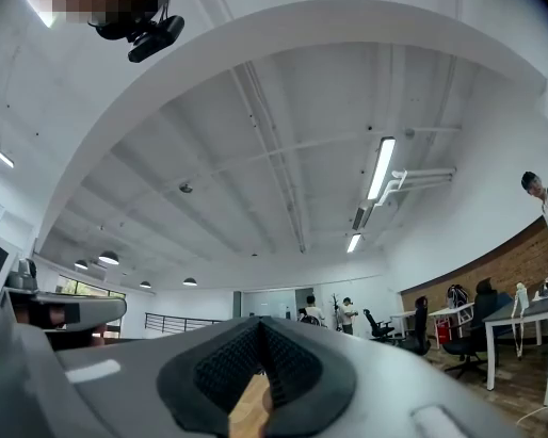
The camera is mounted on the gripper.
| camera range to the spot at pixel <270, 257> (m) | 5.98 |
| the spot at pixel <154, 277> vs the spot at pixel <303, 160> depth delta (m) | 3.78 |
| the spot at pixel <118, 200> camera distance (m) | 2.94 |
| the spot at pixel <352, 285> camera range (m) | 4.78 |
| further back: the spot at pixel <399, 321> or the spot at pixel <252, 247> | spot at pixel <252, 247> |
